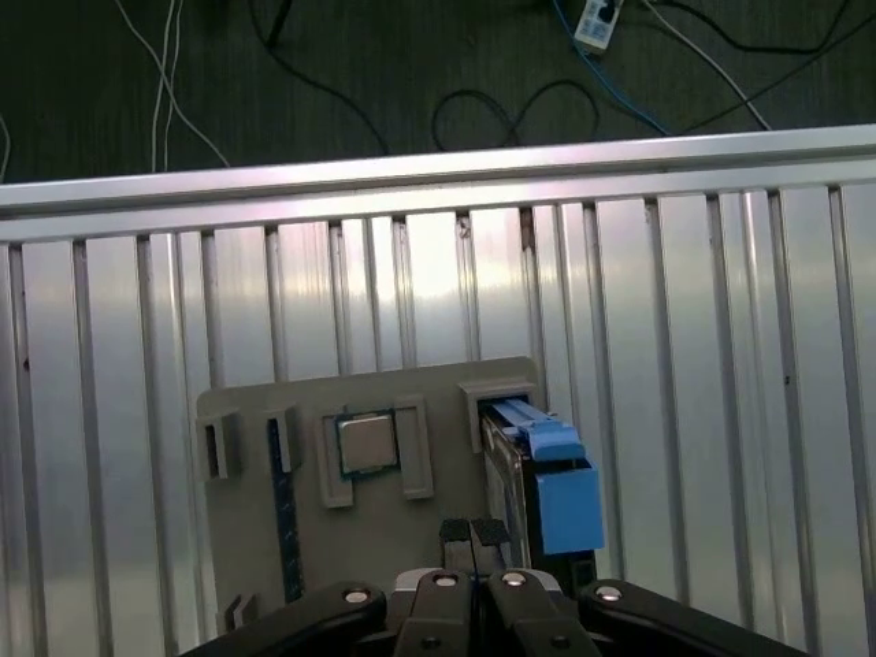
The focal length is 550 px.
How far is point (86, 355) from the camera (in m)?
0.34
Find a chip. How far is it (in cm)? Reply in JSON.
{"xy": [366, 444], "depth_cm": 31.7}
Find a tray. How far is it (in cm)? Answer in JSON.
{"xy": [245, 411], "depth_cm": 32.6}
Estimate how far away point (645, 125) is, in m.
1.20
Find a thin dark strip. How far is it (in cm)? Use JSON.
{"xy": [284, 507], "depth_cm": 30.8}
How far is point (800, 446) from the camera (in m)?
0.34
